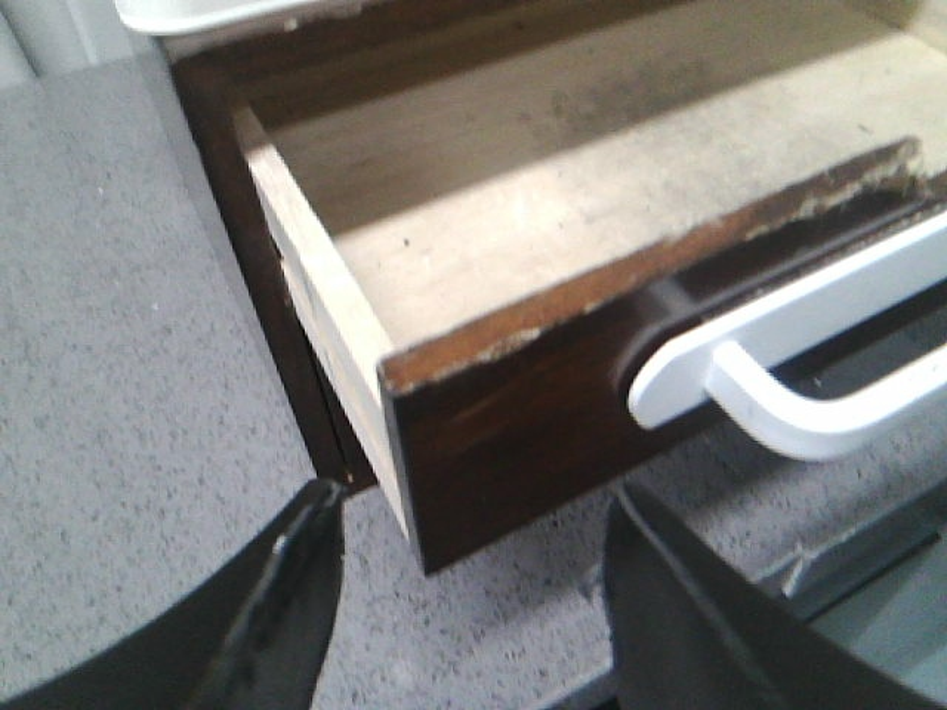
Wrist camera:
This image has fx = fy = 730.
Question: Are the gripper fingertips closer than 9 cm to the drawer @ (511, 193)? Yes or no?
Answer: No.

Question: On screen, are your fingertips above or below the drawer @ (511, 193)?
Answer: Below.

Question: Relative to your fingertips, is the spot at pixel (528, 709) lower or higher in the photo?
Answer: Lower.

